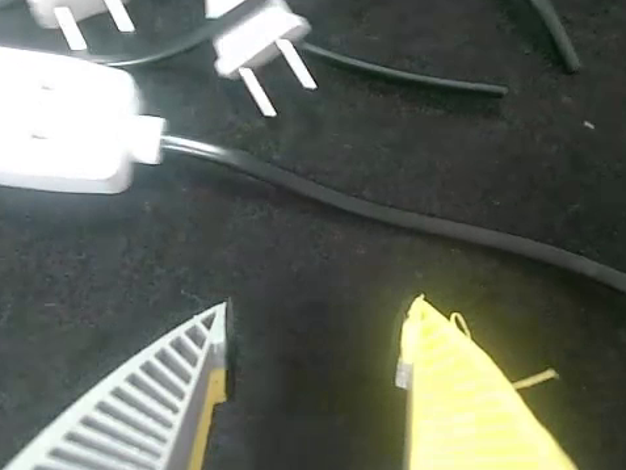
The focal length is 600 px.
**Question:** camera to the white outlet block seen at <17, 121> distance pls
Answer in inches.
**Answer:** 5.4 inches

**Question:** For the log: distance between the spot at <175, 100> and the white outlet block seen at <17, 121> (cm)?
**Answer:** 4.1 centimetres

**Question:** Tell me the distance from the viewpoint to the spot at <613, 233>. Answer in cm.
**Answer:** 16.6 centimetres

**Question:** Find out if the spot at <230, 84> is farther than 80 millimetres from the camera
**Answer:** yes

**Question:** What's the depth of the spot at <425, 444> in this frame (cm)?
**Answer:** 9.1 centimetres

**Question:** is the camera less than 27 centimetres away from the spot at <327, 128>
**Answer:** yes

